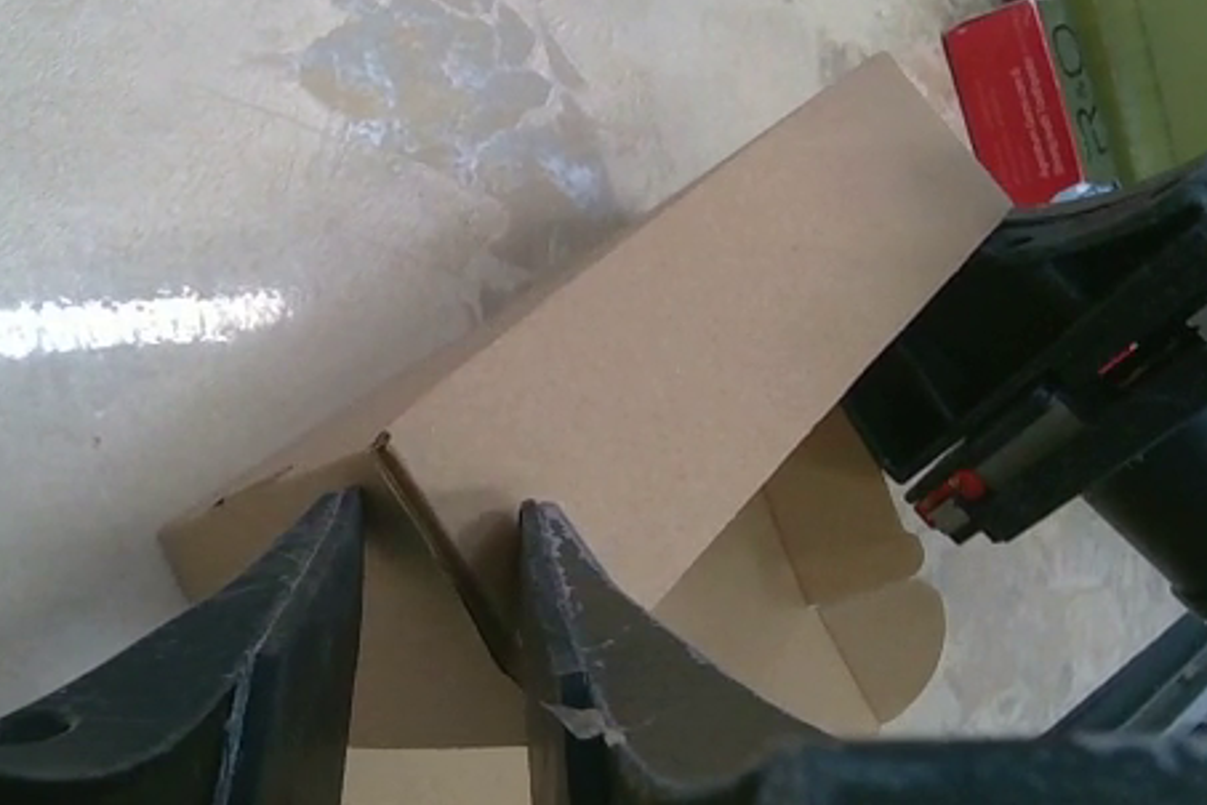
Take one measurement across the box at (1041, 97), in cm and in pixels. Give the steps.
True span ≈ 5.6 cm
Edges: (968, 119), (1093, 83)
Span in the image = √((1093 - 968)² + (119 - 83)²) = 130 px
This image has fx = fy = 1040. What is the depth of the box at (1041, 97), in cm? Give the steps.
Depth = focal length × true span / span in the image = 1040 × 5.6 / 130 = 44.8 cm
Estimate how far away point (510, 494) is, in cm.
15.0
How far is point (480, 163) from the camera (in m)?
0.278
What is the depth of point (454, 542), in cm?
14.3
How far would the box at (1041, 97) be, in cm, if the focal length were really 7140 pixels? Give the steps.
Depth = focal length × true span / span in the image = 7140 × 5.6 / 130 = 307.6 cm
